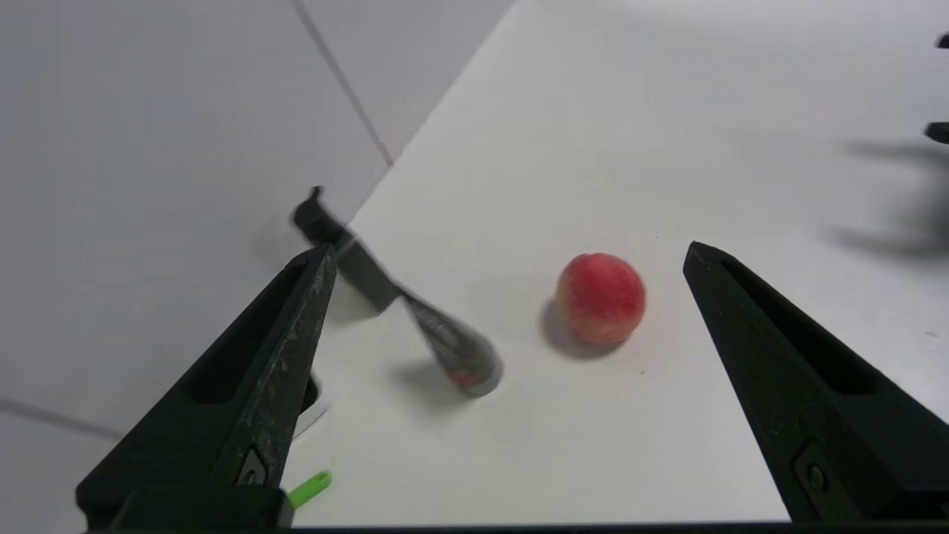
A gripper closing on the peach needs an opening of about 7.2 centimeters.
